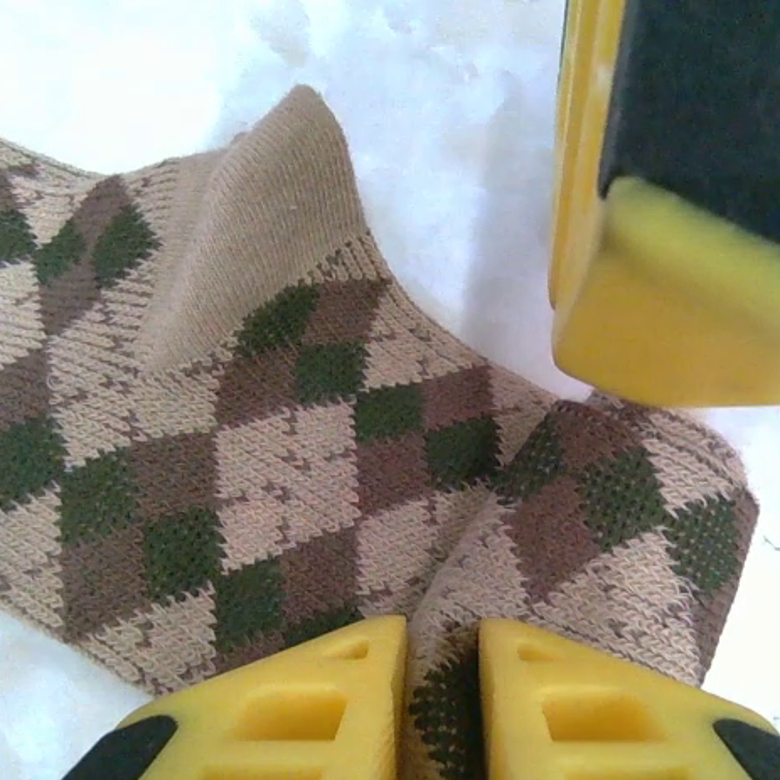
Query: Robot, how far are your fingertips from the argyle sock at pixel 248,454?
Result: 4.5 cm
